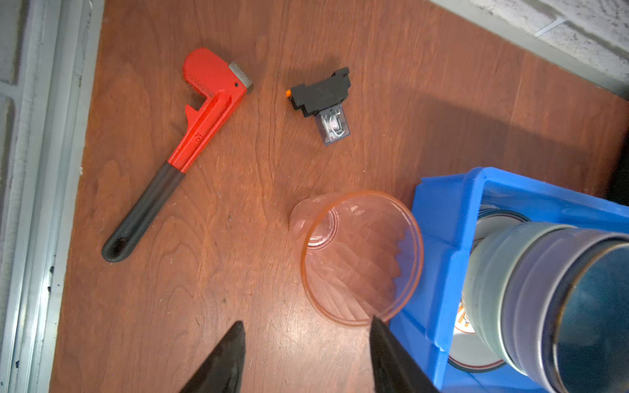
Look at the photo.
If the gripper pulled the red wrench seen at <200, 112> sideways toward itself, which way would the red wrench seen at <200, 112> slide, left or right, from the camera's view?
right
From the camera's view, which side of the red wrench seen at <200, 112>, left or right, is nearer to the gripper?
right
